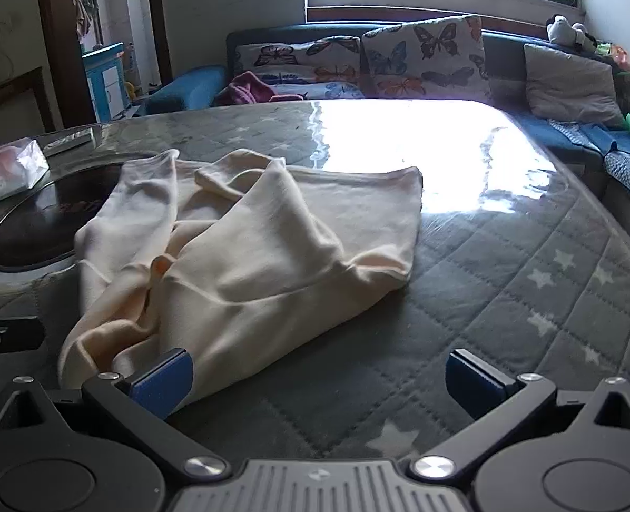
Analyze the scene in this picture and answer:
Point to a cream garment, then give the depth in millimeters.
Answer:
(240, 252), 258 millimeters

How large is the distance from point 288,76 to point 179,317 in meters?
1.740

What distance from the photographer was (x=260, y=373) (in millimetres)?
221

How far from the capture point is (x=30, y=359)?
228 mm

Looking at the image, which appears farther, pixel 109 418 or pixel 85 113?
pixel 85 113

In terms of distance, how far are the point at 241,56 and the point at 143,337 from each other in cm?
187.4

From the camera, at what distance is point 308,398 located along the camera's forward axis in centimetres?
20.6

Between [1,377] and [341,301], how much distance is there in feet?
0.848

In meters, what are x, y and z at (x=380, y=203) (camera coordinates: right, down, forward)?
(0.059, -0.048, 0.353)

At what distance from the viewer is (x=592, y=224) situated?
1.040 ft

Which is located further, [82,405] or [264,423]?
[264,423]

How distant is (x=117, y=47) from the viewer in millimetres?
2817

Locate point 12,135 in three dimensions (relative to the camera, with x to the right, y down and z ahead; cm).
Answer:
(-211.0, -85.0, 204.2)

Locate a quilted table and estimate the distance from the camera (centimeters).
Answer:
(503, 273), 27.0 centimeters

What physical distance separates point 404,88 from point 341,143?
1.463 meters

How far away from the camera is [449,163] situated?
1.391ft

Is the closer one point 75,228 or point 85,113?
point 75,228

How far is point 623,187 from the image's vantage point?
121.7 cm

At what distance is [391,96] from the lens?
1736mm
